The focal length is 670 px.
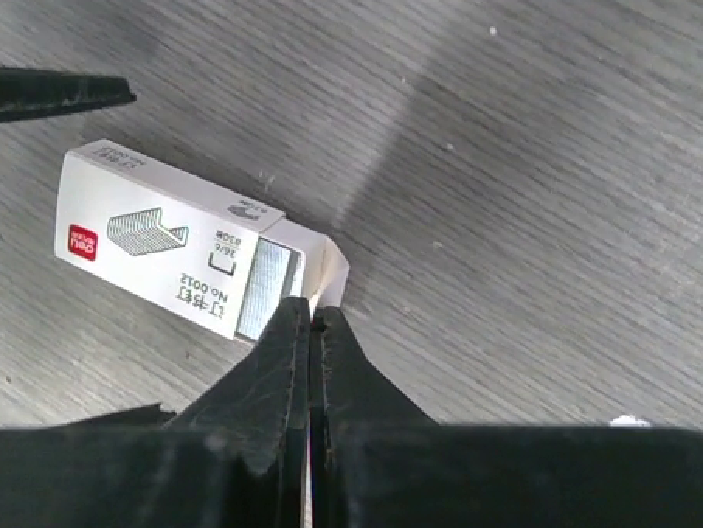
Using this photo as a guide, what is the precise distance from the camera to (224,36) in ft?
0.50

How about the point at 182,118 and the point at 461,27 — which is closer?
the point at 461,27

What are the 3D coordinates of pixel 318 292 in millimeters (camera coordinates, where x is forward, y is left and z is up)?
(160, 8, -7)

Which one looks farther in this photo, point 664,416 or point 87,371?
point 87,371

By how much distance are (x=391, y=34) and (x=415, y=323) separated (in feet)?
0.23

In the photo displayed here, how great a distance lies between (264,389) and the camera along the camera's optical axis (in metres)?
0.09

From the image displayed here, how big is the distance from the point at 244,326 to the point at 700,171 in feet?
0.34

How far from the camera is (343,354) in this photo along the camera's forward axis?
109 mm

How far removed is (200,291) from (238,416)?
82 millimetres

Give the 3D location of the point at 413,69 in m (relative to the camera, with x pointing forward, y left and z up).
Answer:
(0.145, -0.013, 0.042)

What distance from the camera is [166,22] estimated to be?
156mm

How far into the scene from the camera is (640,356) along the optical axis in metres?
0.16

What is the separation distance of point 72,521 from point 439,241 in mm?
133

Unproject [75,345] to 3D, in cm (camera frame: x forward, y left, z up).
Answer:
(20.5, 8.6, -2.5)

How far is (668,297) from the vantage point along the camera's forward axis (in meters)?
0.15

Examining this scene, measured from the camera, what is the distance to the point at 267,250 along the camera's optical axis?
0.15 m

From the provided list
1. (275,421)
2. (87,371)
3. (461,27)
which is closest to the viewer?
(275,421)

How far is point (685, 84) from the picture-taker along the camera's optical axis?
0.13 metres

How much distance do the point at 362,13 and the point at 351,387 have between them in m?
0.09

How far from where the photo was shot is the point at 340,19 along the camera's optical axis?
145 mm

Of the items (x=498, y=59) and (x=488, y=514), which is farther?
(x=498, y=59)

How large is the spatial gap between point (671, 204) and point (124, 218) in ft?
0.40

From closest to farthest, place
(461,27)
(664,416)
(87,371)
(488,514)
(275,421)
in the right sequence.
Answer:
1. (488,514)
2. (275,421)
3. (461,27)
4. (664,416)
5. (87,371)
